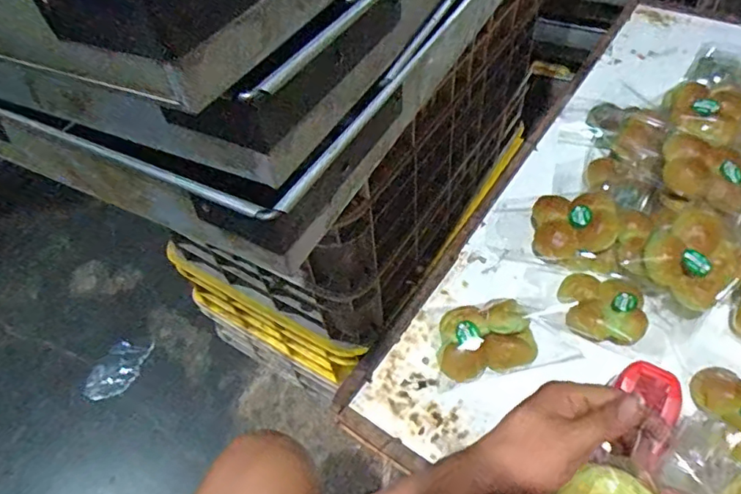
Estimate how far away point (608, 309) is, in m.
0.698
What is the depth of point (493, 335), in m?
0.671
